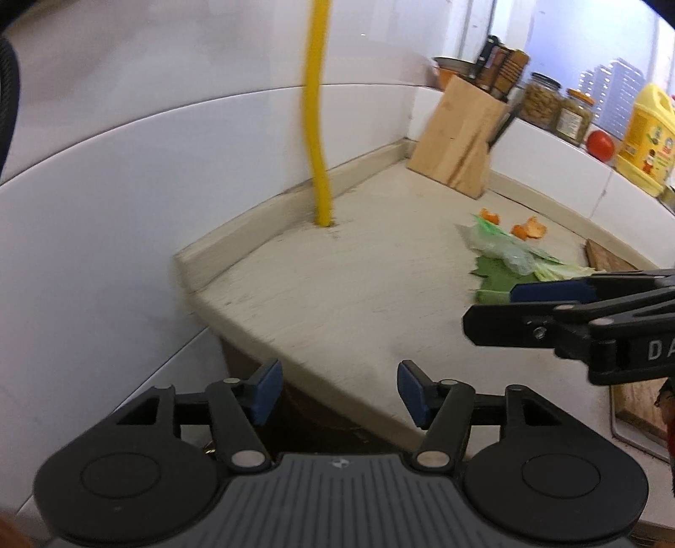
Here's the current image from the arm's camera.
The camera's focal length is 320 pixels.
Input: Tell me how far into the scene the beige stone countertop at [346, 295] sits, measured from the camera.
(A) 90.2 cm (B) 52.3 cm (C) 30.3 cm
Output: C
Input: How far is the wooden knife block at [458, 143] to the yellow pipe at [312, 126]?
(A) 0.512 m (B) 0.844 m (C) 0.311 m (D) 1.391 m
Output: C
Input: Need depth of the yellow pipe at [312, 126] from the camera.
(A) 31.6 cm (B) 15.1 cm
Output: A
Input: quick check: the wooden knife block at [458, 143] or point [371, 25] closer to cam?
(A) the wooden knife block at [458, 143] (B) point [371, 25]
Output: B
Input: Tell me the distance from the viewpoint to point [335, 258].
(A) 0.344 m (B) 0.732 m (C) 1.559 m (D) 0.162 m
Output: A
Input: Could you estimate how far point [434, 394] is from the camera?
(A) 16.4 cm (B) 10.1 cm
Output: B
